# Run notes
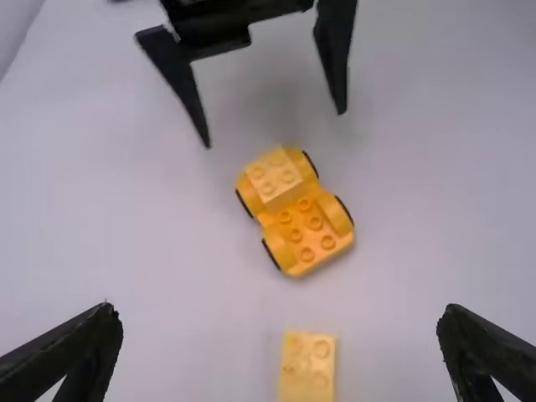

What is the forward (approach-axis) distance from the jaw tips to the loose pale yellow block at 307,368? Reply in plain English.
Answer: The approach depth from the fingertips to the loose pale yellow block at 307,368 is about 5.9 centimeters.
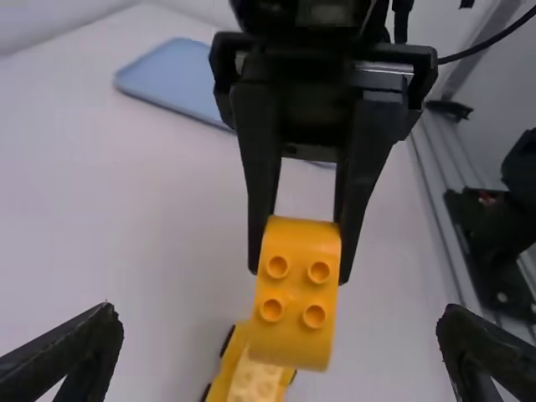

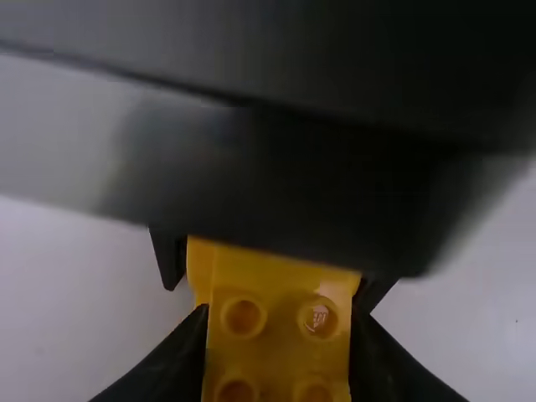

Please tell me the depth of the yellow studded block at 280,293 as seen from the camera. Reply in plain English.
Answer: The scene depth at the yellow studded block at 280,293 is 8.3 centimeters.
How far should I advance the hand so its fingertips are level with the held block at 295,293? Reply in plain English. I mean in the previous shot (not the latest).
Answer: Moving straight along its axis, the tool tip reaches the level of the held block at 295,293 after 2.5 centimeters.
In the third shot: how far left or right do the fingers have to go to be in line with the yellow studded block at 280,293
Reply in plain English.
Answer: To be in line with the yellow studded block at 280,293, the fingertips should slide 0.1 centimeters right.
